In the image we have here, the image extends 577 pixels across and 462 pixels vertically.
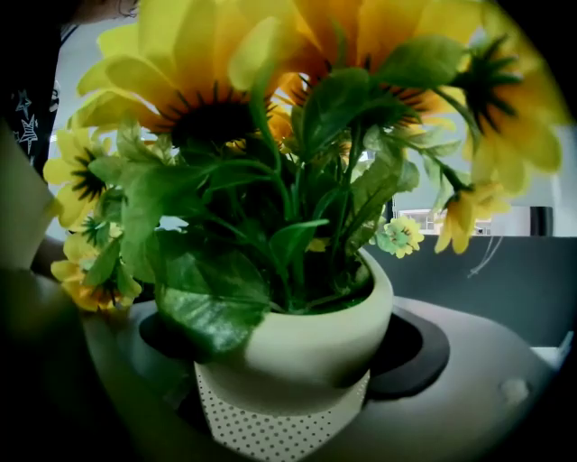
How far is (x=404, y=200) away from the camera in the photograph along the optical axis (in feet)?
1.450
